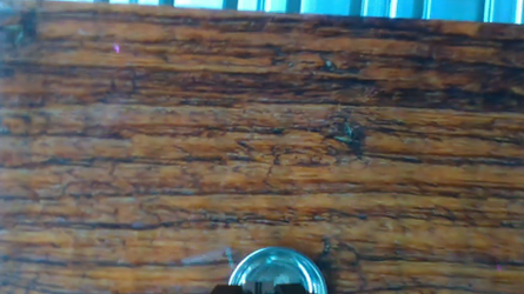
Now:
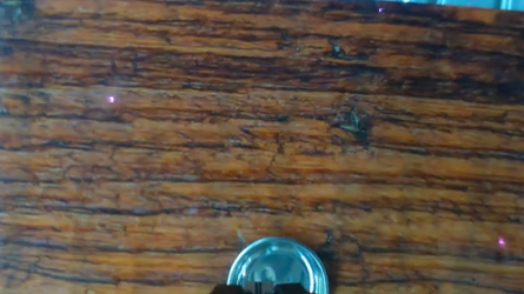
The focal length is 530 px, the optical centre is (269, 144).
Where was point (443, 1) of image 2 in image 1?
[428, 16]
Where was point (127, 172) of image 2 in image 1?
[126, 187]
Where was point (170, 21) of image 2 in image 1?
[167, 41]
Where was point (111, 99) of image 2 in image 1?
[110, 116]
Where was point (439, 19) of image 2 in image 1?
[425, 33]
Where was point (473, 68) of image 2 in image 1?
[460, 79]
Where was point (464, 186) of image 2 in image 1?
[456, 192]
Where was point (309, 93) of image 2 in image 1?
[302, 106]
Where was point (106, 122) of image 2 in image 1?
[105, 139]
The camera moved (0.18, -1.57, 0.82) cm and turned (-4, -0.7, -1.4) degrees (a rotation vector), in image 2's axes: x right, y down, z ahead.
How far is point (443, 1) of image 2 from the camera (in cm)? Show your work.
Match in image 1: (428, 16)
Lens distortion: small
With the camera's turn undone = (428, 16) rotated by (4, 0.7, 1.4) degrees = (442, -20)
Disparity in y = -20 - 1 = -21 px
Pixels from centre = -20 - 144 = -164 px
Depth = (focal length * move down - pixels from centre * move ahead) / disparity = (530 * (-1.57) - (-164) * 0.82) / (-21) = (-832.1 - (-134.48)) / (-21) = -697.62 / (-21) = 33.2 cm
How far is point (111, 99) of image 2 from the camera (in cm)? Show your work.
Match in image 1: (110, 116)
Lens distortion: small
With the camera's turn undone = (110, 116) rotated by (4, 0.7, 1.4) degrees = (117, 75)
Disparity in y = 75 - 99 = -24 px
Pixels from centre = 75 - 144 = -69 px
Depth = (focal length * move down - pixels from centre * move ahead) / disparity = (530 * (-1.57) - (-69) * 0.82) / (-24) = (-832.1 - (-56.58)) / (-24) = -775.52 / (-24) = 32.3 cm
